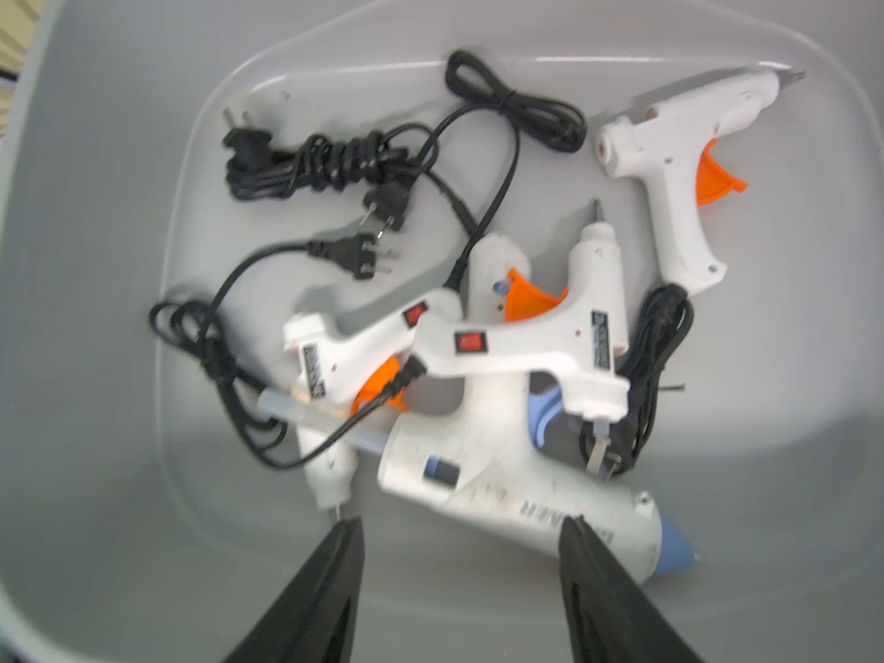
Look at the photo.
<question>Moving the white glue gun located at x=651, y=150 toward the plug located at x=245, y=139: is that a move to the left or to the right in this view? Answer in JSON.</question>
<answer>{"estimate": "left"}</answer>
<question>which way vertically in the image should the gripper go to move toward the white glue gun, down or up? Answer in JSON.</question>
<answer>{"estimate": "up"}</answer>
